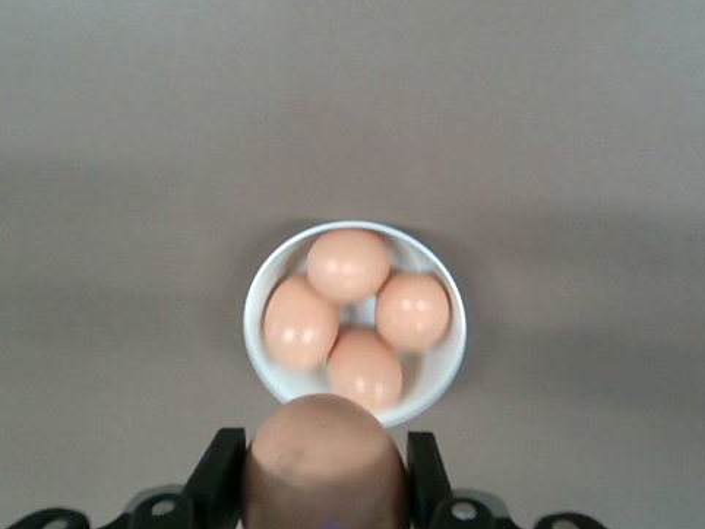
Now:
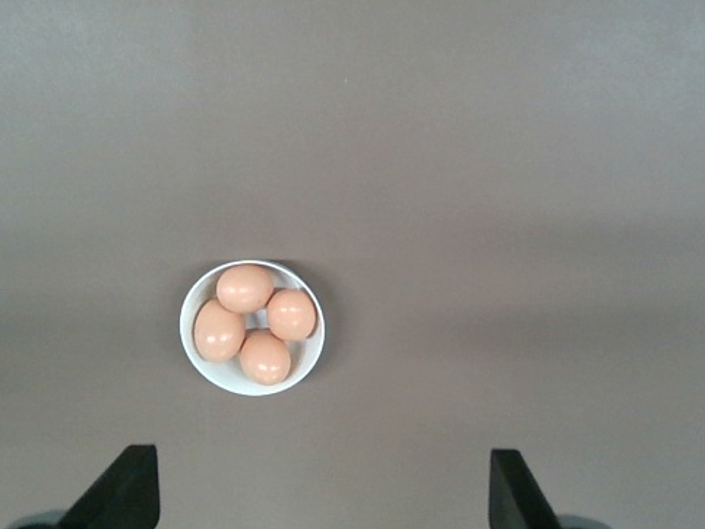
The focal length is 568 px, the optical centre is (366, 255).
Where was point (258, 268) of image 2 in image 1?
[371, 235]
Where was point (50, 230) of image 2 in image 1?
[69, 151]
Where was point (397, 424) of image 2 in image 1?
[534, 478]
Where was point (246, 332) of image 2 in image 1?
[339, 329]
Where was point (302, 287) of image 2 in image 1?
[433, 271]
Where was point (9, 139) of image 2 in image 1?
[18, 9]
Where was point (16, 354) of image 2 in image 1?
[15, 323]
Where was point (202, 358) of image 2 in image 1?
[272, 362]
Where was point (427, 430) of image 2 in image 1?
[576, 491]
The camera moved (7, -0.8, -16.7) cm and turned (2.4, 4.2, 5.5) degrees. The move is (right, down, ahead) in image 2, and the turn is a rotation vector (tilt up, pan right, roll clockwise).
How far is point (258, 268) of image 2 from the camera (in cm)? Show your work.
Match in image 1: (371, 235)
Lens distortion: small
Without the rotation = (371, 235) rotated by (-2.4, -4.2, -5.5) degrees = (329, 260)
Disparity in x = 329 − 258 = 71 px
Pixels from centre = 329 − 366 = -37 px
Depth = (focal length × move right − pixels from centre × move ahead) / disparity = (568 × 7 − (-37) × (-16.7)) / 71 = (3976 − 617.9) / 71 = 3358.1 / 71 = 47.3 cm
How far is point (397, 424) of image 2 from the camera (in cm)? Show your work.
Match in image 1: (534, 478)
Lens distortion: small
Without the rotation = (534, 478) rotated by (-2.4, -4.2, -5.5) degrees = (514, 486)
Disparity in x = 514 − 397 = 117 px
Pixels from centre = 514 − 366 = 148 px
Depth = (focal length × move right − pixels from centre × move ahead) / disparity = (568 × 7 − 148 × (-16.7)) / 117 = (3976 − (-2471.6)) / 117 = 6447.6 / 117 = 55.1 cm
